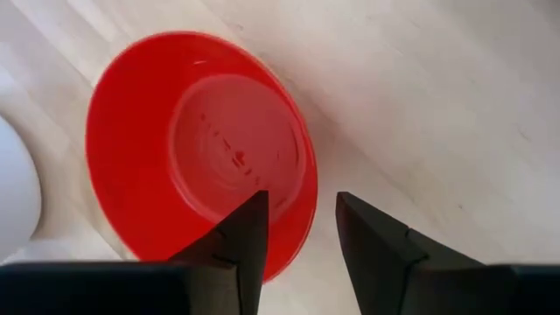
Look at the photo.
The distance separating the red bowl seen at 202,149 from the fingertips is 8.2 cm.
